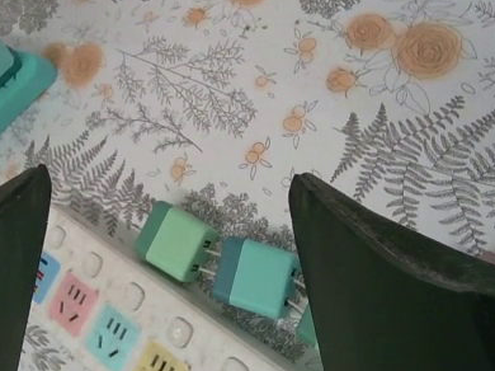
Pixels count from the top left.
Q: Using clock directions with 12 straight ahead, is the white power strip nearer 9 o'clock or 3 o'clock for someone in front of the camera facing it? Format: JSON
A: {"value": "3 o'clock"}
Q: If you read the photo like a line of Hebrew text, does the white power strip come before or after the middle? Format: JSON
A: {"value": "after"}
